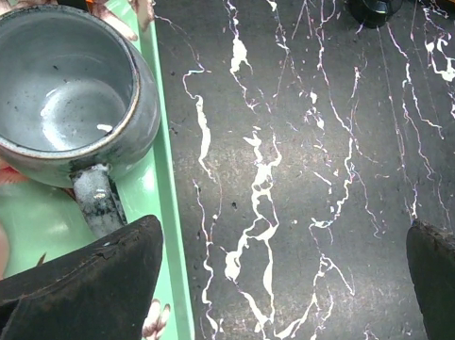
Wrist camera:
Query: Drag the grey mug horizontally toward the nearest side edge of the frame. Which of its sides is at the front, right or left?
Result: left
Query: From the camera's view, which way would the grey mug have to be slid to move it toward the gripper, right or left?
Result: right
